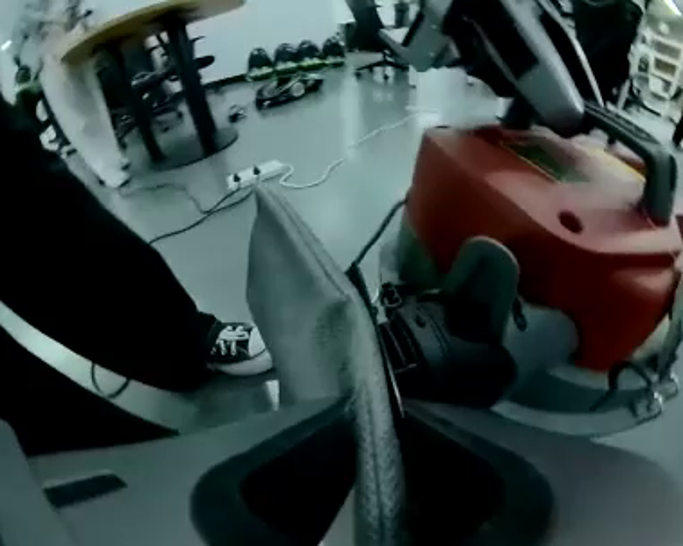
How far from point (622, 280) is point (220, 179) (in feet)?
4.396

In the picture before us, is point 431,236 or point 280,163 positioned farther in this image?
point 280,163

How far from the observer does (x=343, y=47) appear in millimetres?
3224

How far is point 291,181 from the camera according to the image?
1067mm

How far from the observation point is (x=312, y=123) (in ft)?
5.112

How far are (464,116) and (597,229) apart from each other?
1.847 meters

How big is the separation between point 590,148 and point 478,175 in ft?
0.532

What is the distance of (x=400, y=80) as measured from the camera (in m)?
2.382

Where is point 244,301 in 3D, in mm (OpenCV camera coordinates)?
(-246, 73, 676)

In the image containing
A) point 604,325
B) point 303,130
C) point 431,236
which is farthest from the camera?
point 303,130

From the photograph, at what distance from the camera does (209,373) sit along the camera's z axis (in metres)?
0.548

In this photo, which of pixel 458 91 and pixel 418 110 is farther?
pixel 458 91

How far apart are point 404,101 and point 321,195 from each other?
137.7cm

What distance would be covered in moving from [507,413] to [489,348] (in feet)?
0.244

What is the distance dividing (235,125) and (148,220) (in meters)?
1.103

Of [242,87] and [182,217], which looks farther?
[242,87]

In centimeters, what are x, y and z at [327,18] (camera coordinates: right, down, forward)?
(-31.2, -364.1, 306.8)

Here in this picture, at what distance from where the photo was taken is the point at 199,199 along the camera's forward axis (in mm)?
1063

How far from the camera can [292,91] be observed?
6.527 feet

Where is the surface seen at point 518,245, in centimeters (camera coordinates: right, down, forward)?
(8.2, -1.3, 11.0)

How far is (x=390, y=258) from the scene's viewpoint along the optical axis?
0.253 meters

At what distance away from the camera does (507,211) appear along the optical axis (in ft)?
0.368

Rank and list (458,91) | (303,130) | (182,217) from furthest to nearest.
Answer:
(458,91) → (303,130) → (182,217)
